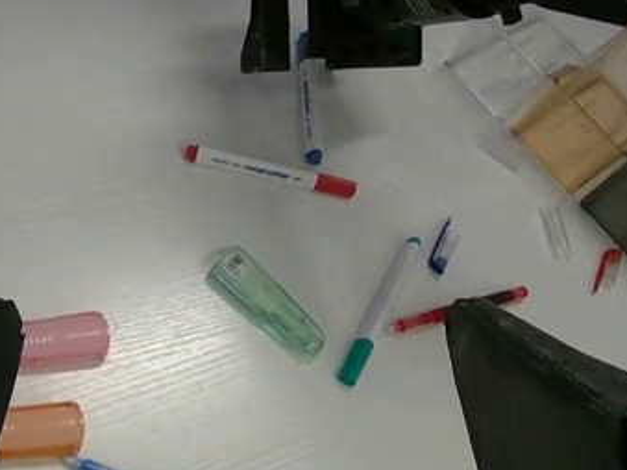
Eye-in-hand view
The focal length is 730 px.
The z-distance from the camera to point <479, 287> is 52 cm.
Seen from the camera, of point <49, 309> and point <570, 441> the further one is point <49, 309>.
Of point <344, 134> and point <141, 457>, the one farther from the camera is point <344, 134>.
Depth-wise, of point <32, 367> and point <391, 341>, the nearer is point <32, 367>.
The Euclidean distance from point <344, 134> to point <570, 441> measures 46 cm.
